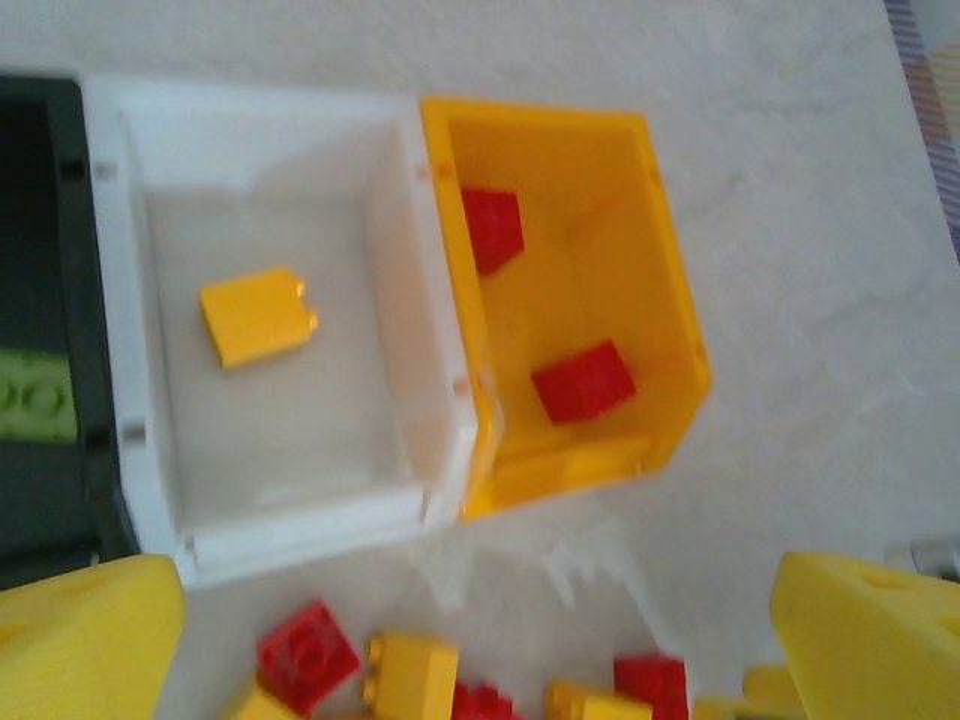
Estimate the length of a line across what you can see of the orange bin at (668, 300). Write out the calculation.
True size ≈ 18.0 cm
Edge pixels: (552, 110), (593, 486)
Size in the image = √((593 - 552)² + (486 - 110)²) = 378 px
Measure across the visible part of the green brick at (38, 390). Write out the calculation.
True size ≈ 3.6 cm
Edge pixels: (38, 351), (38, 441)
Size in the image = 441 - 351 = 90 px
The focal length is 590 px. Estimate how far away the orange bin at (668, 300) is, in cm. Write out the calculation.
Depth = focal length · true size / size in the image = 590 · 18.0 / 378 = 28.1 cm
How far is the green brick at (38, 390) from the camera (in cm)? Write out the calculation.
Depth = focal length · true size / size in the image = 590 · 3.6 / 90 = 23.6 cm
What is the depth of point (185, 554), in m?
0.215
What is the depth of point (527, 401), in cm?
32.1
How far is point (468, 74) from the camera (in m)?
0.353
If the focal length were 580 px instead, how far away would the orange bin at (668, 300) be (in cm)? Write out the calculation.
Depth = focal length · true size / size in the image = 580 · 18.0 / 378 = 27.6 cm
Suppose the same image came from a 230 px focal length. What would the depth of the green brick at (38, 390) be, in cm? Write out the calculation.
Depth = focal length · true size / size in the image = 230 · 3.6 / 90 = 9.2 cm
